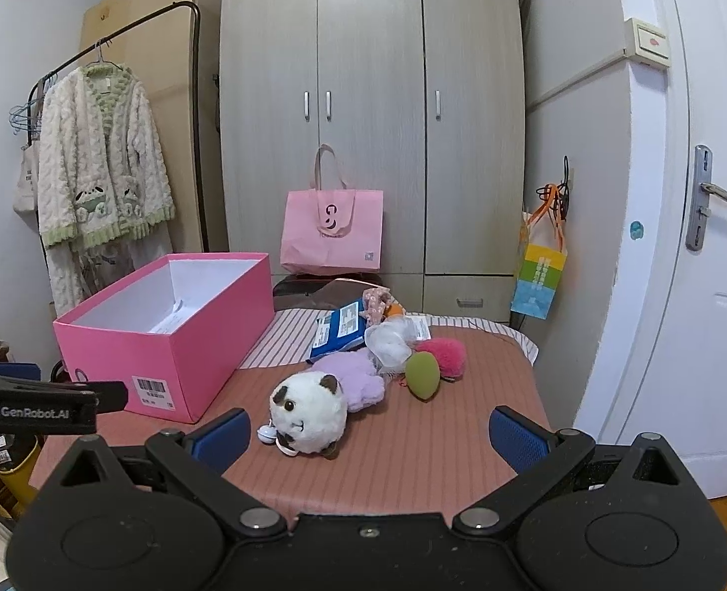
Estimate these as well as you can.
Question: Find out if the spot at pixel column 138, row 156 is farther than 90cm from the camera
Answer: Yes

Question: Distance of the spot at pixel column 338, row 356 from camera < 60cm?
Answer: Yes

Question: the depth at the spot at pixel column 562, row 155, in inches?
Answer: Approx. 34.6in

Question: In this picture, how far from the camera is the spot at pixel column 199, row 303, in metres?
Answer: Approx. 0.615m

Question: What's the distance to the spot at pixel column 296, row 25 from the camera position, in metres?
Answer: Approx. 1.004m

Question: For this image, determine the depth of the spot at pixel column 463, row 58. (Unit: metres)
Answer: Approx. 1.030m

